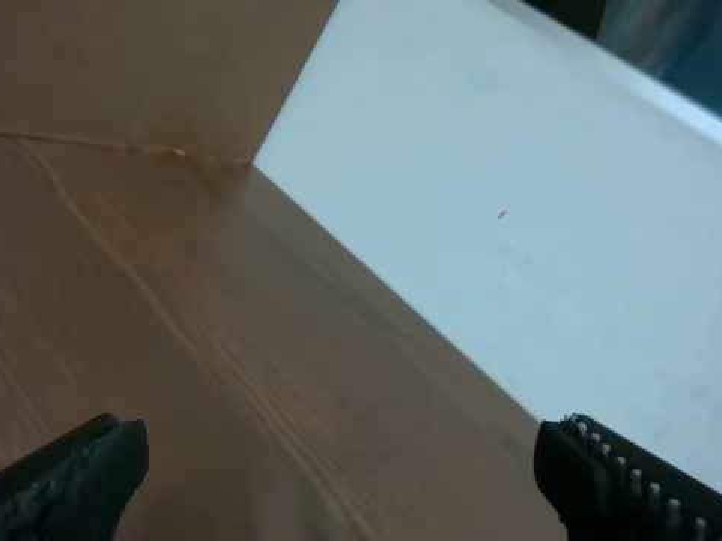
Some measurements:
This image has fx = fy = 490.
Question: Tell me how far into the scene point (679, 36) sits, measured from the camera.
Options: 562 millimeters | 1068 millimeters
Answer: 562 millimeters

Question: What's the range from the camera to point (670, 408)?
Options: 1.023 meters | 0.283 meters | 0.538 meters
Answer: 0.538 meters

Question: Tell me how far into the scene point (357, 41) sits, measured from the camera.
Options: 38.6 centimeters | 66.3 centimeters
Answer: 66.3 centimeters

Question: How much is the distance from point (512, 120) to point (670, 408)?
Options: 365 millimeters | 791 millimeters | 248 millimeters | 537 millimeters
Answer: 365 millimeters

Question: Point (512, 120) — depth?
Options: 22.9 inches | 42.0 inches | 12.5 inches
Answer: 22.9 inches

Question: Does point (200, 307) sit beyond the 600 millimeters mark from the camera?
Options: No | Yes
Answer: No

